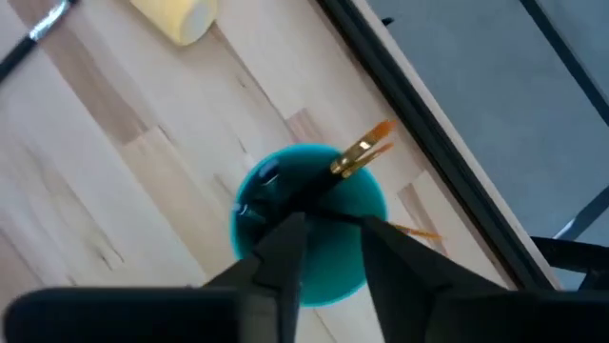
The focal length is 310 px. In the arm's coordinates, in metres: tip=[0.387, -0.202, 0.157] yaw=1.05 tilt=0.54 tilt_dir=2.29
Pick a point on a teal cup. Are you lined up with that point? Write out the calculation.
Teal cup: at (319, 229)
Where the gripper would land: (281, 221)
Offset right in the image ≈ 0.014 m
Offset up in the image ≈ -0.005 m
Image right, in the arm's axes = (cos(yaw), sin(yaw)) = (cos(1.05), sin(1.05)) = (0.498, 0.867)
Image up, in the arm's axes = (-sin(yaw), cos(yaw)) = (-0.867, 0.498)
Move = offset right × image right + offset up × image up = 0.014 × (0.498, 0.867) + (-0.005) × (-0.867, 0.498) = (0.011, 0.010) m
Goal = tip + move = (0.387, -0.202) + (0.011, 0.010) = (0.398, -0.192) m
Distance to move = √(0.011² + 0.010²) = 0.015 m
Lined up (within 0.02 m)? 0.015 < 0.02, so yes
